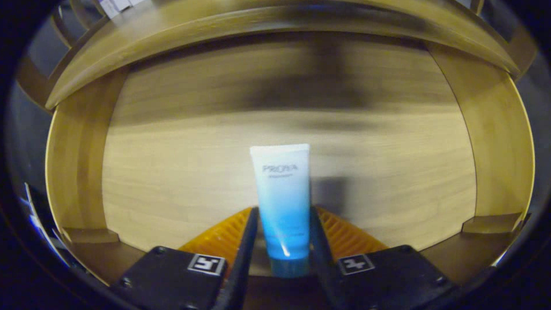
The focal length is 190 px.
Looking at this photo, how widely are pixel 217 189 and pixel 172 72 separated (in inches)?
6.97

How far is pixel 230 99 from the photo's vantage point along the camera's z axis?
0.173 meters

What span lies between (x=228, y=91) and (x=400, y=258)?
207 millimetres

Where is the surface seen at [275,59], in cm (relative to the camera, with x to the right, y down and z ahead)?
(-0.1, -11.7, 17.5)

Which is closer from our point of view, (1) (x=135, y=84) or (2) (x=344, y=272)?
(2) (x=344, y=272)

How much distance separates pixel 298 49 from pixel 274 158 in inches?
6.03

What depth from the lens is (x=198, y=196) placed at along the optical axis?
0.158 metres

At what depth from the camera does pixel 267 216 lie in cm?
11.7

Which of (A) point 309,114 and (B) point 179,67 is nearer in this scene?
(A) point 309,114

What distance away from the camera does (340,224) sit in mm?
114

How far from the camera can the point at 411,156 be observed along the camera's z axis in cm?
14.2

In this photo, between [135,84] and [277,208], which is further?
[135,84]

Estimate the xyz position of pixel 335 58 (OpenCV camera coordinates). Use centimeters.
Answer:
(6.4, -11.9, 16.9)

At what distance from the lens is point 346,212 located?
142 millimetres

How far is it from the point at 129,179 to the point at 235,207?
0.461 feet

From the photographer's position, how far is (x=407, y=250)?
6.4 cm

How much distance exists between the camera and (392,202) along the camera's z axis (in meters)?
0.138
